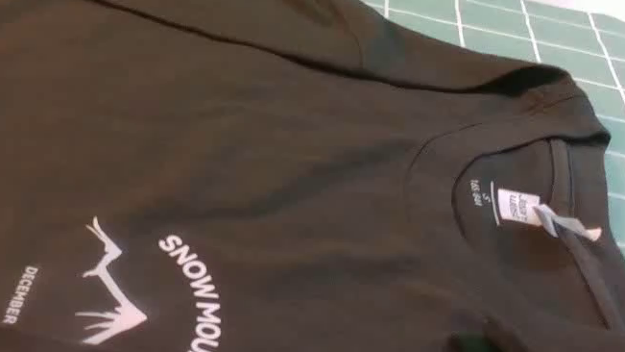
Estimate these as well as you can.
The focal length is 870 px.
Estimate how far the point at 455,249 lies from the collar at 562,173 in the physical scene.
9.4 centimeters
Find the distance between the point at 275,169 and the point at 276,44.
11.1 centimeters
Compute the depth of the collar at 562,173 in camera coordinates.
44.5 centimeters
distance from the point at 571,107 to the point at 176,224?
24.4 centimeters
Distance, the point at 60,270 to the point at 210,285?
5.6 centimeters
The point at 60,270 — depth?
31.6 centimeters
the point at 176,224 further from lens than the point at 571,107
no
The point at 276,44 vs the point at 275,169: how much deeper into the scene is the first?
8.6 centimeters
